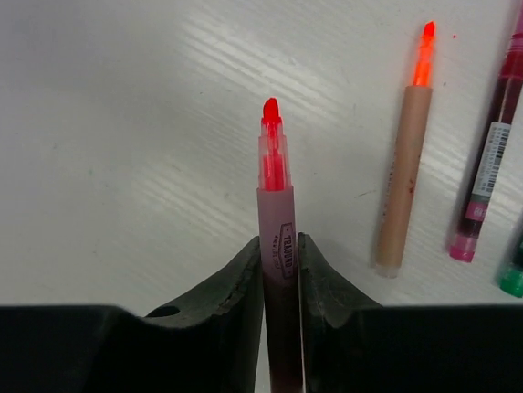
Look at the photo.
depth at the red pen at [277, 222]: 4 inches.
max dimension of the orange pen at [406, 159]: 4 inches.
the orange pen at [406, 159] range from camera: 6 inches.
